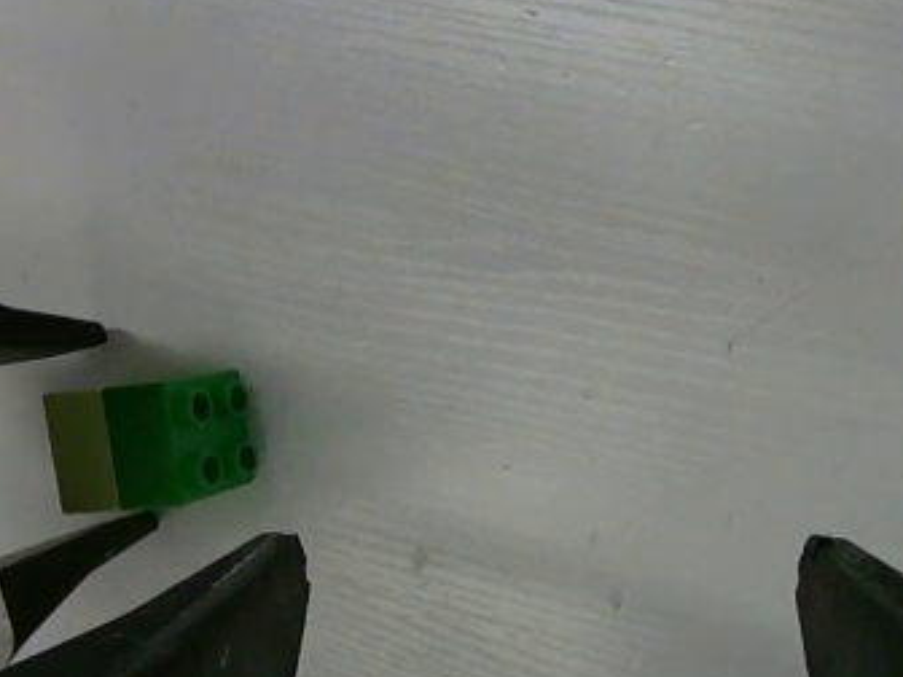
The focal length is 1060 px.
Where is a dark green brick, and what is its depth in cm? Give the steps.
Pixel: (176, 433)
Edge pixels: (114, 451), (252, 429)
Span in pixels = √((252 − 114)² + (451 − 429)²) = 140 px
Actual span ≈ 3.5 cm
Depth = focal length × actual span / span in pixels = 1060 × 3.5 / 140 = 26.5 cm
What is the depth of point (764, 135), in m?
0.23
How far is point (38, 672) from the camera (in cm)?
9.4
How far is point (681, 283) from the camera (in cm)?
24.2
